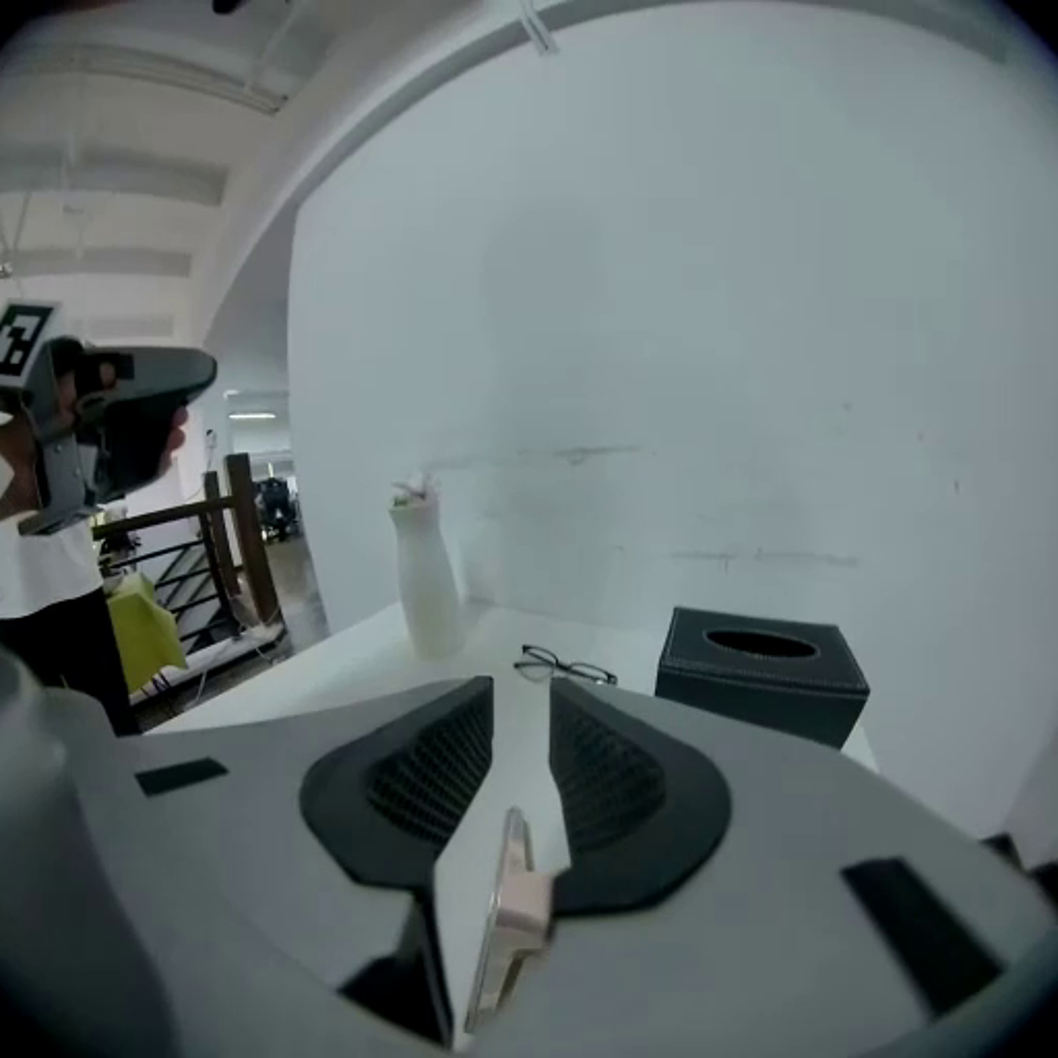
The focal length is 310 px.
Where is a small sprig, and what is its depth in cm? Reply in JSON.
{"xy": [408, 490], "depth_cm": 41.4}
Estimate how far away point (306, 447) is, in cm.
89.0
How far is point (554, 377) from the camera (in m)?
0.458
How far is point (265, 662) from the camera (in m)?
1.635
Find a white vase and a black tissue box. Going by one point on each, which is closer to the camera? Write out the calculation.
White vase: at (426, 587), depth ≈ 42.9 cm
Black tissue box: at (761, 672), depth ≈ 21.6 cm
Depths: 21.6 < 42.9
Closer to the camera: black tissue box
